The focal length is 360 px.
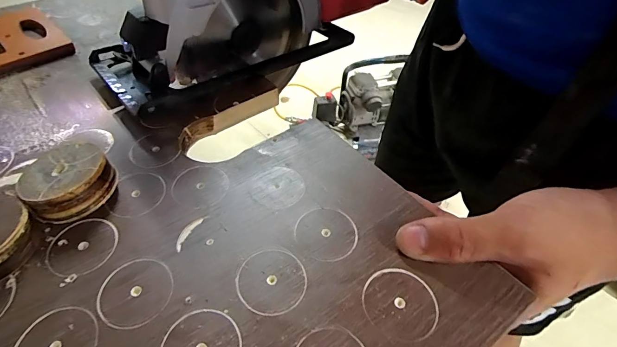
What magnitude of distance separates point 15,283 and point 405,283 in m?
0.19

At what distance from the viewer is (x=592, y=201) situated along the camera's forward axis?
193 mm

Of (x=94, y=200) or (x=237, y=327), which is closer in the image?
(x=237, y=327)

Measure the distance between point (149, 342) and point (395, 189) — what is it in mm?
156

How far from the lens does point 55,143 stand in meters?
0.24

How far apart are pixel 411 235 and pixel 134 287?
0.466 ft

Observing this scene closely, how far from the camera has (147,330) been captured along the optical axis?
0.534ft

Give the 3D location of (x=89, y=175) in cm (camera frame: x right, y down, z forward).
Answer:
(-12.0, 0.1, 19.2)

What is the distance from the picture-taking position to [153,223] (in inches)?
7.95

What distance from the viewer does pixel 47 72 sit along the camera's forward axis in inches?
11.78

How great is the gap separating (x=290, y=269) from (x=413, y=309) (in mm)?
62

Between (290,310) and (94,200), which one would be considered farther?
(94,200)

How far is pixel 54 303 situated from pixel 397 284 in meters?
0.17

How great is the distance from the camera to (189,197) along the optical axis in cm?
21.6

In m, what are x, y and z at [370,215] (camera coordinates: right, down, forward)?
(0.036, 0.024, 0.214)

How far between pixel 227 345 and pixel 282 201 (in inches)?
3.32

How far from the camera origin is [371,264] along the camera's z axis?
0.629ft

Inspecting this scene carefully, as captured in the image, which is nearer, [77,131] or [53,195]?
[53,195]

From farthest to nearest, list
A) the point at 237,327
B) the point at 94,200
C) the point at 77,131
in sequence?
the point at 77,131
the point at 94,200
the point at 237,327

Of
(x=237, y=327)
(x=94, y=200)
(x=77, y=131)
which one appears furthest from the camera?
(x=77, y=131)

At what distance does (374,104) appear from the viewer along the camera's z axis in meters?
1.18

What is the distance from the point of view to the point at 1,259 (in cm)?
16.8

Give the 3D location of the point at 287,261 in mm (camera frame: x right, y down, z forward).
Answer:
(-11, 46, 190)
